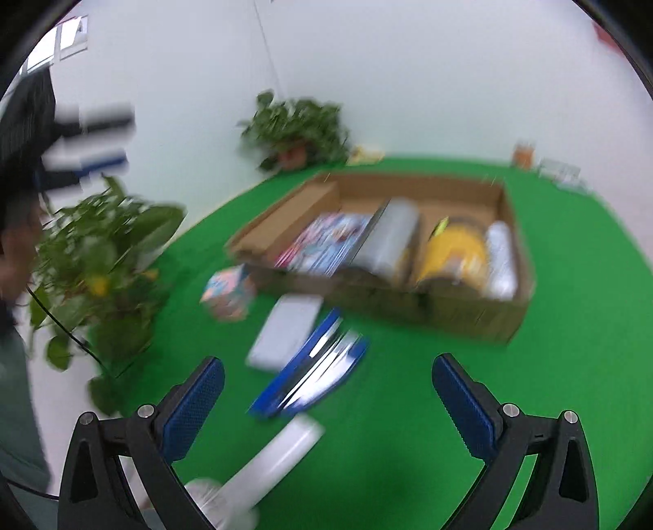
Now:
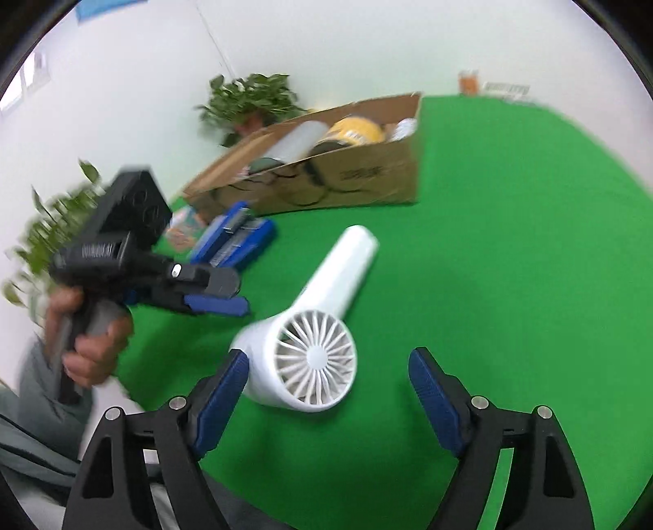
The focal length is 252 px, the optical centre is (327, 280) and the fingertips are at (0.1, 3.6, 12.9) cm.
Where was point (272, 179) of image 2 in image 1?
[370, 293]
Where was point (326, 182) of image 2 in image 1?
[433, 313]
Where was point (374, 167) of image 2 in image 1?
[488, 312]
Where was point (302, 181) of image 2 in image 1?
[406, 306]
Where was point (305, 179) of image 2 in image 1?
[411, 306]
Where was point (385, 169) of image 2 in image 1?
[498, 316]
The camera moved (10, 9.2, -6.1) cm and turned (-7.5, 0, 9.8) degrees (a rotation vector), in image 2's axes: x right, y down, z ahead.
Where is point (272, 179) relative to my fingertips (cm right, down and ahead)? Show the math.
In image 1: (370, 293)
Lens distortion: small
With the camera's turn undone = (370, 293) rotated by (7.5, 0, -9.8) degrees = (369, 253)
Parallax in x = 369 - 272 = 97 px
Pixels from centre = 369 - 327 = 42 px
Depth = (focal length * move right - pixels from centre * move ahead) / parallax = (252 * 10 - 42 * (-6.1)) / 97 = (2520 - (-256.2)) / 97 = 2776.2 / 97 = 28.6 cm
Right of the camera ~ -6.8 cm
Down from the camera ~ -12.4 cm
From the fingertips = (right, down, depth) - fingertips = (-6.8, -12.4, 28.6) - (0.1, 3.6, 12.9) = (-6.9, -16.0, 15.7) cm
Between the fingers? no
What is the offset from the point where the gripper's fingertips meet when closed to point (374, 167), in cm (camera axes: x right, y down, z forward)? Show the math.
In image 1: (488, 312)
Lens distortion: too large to triangulate
Depth by eye ~ 23.6 cm
Right of the camera ~ 4.8 cm
Down from the camera ~ -11.6 cm
From the fingertips = (right, down, depth) - fingertips = (4.8, -11.6, 23.6) - (0.1, 3.6, 12.9) = (4.7, -15.2, 10.7) cm
Between the fingers? no
